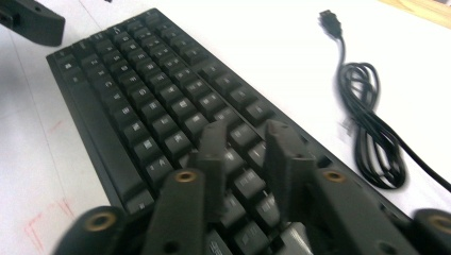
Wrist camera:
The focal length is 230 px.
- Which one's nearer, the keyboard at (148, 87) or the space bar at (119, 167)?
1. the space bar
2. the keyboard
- 1
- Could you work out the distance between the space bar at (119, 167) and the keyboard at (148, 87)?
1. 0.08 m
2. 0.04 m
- 1
